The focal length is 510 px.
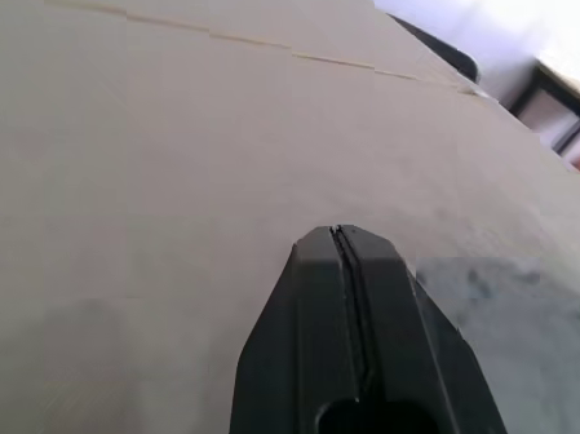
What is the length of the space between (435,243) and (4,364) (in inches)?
6.26

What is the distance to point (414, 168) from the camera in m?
0.270

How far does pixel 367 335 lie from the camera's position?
0.065 metres

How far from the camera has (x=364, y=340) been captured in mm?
65

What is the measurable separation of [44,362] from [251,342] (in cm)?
5.0

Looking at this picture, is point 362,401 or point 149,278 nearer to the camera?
point 362,401

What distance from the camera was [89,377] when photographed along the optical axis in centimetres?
9.8

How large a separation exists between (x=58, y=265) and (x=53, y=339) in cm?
1.9

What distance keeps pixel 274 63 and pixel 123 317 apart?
0.668ft

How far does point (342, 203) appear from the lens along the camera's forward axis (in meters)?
0.199

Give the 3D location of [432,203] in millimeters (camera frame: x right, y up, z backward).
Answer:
(68, 7, -245)

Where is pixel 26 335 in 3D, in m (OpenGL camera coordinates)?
(-0.051, -0.023, -0.098)

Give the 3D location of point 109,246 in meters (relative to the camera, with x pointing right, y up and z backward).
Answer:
(-0.044, -0.007, -0.123)

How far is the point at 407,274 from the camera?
0.075 metres

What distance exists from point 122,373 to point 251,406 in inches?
1.97

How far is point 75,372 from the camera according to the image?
0.319 feet

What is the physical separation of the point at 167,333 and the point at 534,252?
0.209 m

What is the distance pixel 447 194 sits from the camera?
0.266 m

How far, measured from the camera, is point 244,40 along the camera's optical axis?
0.935 ft
